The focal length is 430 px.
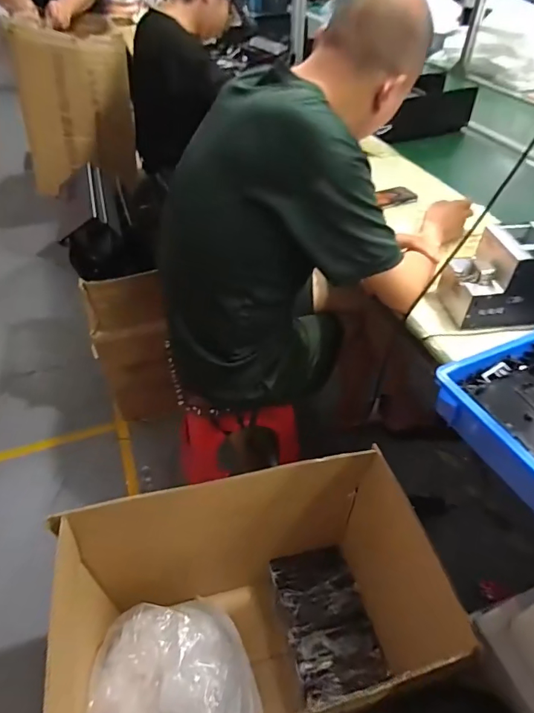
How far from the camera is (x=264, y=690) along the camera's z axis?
99.2 centimetres

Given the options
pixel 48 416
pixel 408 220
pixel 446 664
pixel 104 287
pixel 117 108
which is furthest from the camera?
pixel 117 108

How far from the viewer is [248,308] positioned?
872 millimetres

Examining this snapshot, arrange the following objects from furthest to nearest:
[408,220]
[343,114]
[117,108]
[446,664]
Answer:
1. [117,108]
2. [408,220]
3. [343,114]
4. [446,664]

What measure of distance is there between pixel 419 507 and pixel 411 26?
116.1cm

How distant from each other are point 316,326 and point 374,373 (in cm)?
51.9

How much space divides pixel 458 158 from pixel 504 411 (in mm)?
1355

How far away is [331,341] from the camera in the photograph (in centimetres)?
109.1

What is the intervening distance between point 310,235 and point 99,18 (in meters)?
1.774

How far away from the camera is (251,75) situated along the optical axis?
2.635 ft

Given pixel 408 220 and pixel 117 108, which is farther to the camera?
pixel 117 108

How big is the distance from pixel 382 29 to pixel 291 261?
14.97 inches

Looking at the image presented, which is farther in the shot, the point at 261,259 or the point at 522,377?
the point at 261,259

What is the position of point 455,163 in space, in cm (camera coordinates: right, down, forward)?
(68.3, -69.0, 161.5)

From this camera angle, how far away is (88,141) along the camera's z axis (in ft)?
6.064

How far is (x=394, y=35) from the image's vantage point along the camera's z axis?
0.735 m

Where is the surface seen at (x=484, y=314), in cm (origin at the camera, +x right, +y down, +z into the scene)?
(39.0, -7.3, 77.9)

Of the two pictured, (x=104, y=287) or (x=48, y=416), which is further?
(x=48, y=416)

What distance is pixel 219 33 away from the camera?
1.470m

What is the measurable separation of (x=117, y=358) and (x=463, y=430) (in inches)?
45.78

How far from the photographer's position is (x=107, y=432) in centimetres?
151.7

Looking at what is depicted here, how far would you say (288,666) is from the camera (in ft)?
3.331

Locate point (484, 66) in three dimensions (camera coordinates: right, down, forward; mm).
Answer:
(953, -1262, 1992)
